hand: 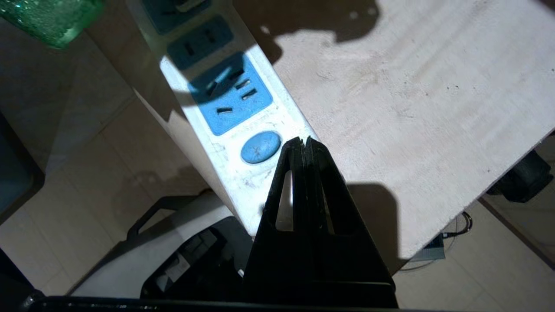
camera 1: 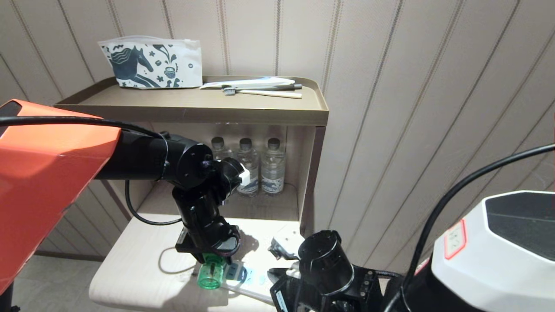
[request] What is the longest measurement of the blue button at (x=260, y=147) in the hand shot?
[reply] 1.8 cm
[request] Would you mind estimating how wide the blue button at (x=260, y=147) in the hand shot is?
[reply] 1.2 cm
